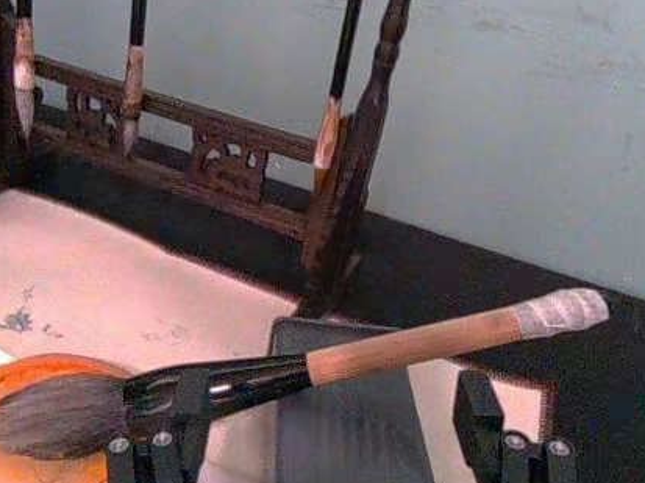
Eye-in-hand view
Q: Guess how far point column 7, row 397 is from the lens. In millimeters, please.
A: 249 mm
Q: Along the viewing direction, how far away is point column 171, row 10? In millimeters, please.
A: 506 mm
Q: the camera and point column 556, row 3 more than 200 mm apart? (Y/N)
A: Y
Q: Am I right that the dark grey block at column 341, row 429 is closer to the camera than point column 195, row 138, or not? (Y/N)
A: Y
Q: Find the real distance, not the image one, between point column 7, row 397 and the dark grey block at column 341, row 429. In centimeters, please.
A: 13.5 cm
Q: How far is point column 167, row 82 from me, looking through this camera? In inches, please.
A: 21.1 in
